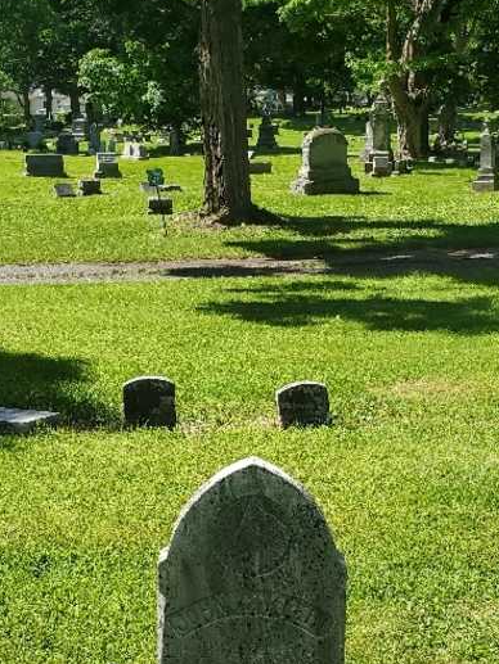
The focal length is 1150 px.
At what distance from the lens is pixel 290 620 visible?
13.0ft

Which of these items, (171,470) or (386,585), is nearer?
(386,585)

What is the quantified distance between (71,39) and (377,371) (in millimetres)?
56021

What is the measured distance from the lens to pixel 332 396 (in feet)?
35.8

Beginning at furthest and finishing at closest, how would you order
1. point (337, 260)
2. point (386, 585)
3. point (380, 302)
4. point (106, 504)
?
point (337, 260), point (380, 302), point (106, 504), point (386, 585)

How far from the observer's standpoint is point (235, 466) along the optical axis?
386 centimetres

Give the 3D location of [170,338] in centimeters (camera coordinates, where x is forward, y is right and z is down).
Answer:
(1388, -96, 8)

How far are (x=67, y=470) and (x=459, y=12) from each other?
100 feet

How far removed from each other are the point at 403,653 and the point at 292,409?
4366 millimetres

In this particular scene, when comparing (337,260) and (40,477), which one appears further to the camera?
(337,260)

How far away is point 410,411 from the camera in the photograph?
10375mm

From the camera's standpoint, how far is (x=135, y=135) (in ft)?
177

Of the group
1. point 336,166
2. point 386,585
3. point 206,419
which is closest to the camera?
point 386,585

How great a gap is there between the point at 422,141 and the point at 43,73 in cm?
3804

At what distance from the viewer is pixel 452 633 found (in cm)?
593

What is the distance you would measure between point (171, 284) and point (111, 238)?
17.8 ft

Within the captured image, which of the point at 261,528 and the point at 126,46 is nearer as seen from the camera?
the point at 261,528

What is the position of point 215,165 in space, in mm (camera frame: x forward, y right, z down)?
(22748, -669, -3265)

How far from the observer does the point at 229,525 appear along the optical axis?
3856mm

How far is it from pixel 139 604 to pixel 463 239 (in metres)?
16.9

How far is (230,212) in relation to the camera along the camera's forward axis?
2310 cm

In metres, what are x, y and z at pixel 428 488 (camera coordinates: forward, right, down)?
(8.11, 1.28, 1.12)

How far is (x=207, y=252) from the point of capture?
69.0 ft
